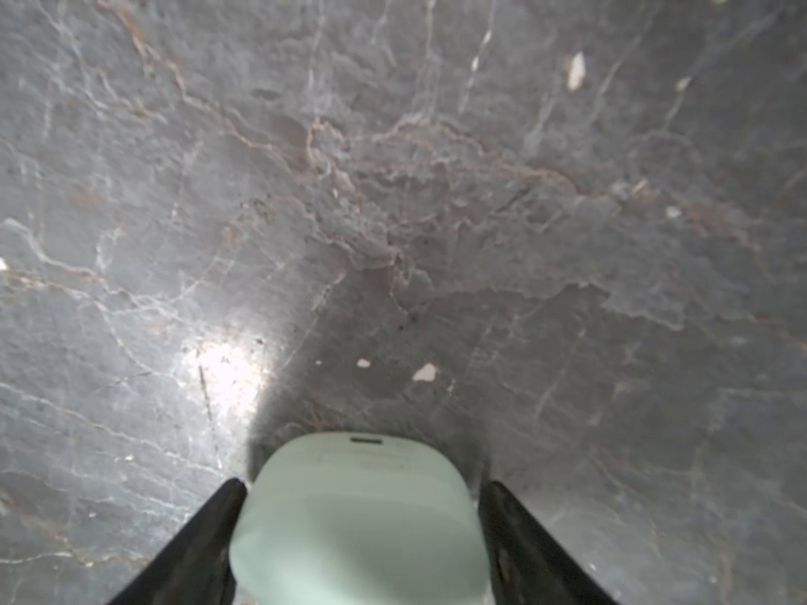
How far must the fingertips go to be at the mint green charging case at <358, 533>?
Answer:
0.022 m
